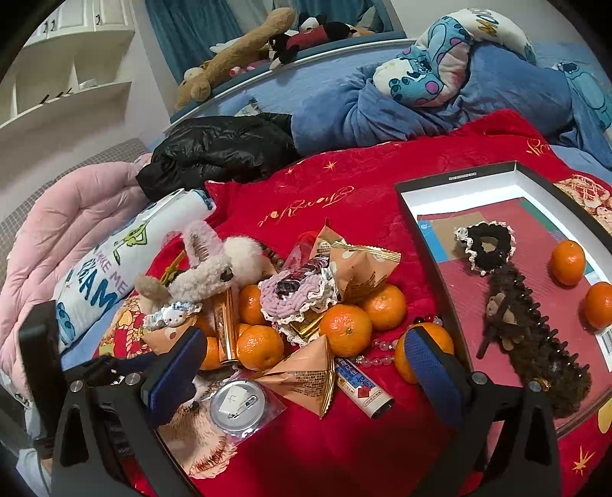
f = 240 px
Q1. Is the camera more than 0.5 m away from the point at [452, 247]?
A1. No.

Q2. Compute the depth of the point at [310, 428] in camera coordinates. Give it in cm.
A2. I'd estimate 13.0 cm.

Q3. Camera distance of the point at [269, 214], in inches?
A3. The point at [269, 214] sits about 17.6 in away.

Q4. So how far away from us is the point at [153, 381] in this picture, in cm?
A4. About 6.3 cm.

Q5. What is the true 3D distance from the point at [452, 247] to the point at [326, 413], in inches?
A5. Estimated: 7.5 in.

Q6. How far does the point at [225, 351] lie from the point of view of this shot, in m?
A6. The camera is 0.174 m from the point at [225, 351].

